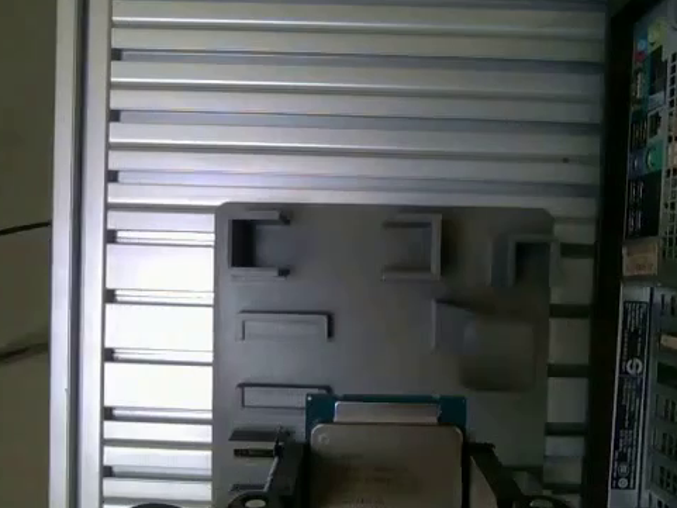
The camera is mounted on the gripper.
In this image, the depth of the cpu at pixel 383,484 is roughly 6 inches.
Out of the fixture at pixel 355,303 and point 361,453, closest to the camera is point 361,453.
distance from point 318,103 to the cpu at pixel 383,484 is roughly 11 inches
Point 318,103 is at a depth of 15 inches.
The range from the camera to point 204,99 is 15 inches.
Point 521,344 appears at a camera distance of 14 inches.
Relative to the camera, point 79,239 sits at a depth of 15 inches.
From where the picture was taken, point 152,458 is about 14 inches away.
